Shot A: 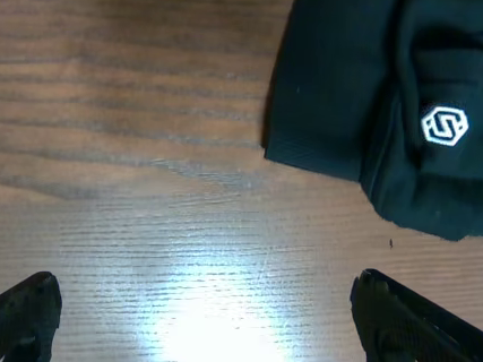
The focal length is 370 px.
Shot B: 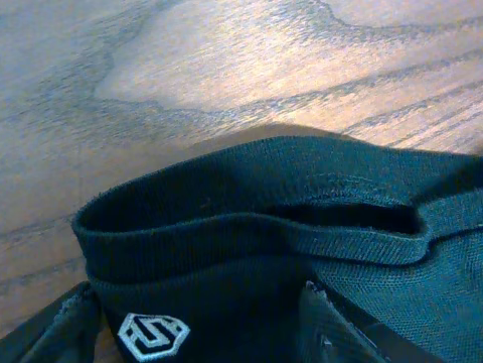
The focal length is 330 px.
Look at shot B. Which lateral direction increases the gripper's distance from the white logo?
Right.
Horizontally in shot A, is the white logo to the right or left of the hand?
Right.
